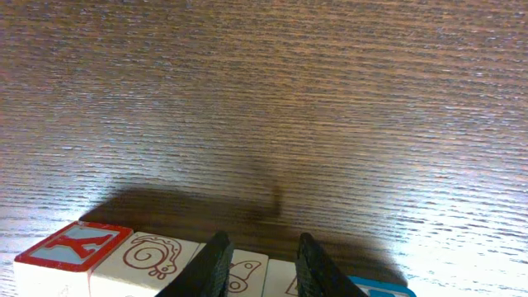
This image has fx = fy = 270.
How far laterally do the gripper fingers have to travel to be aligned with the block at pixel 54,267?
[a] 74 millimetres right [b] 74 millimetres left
b
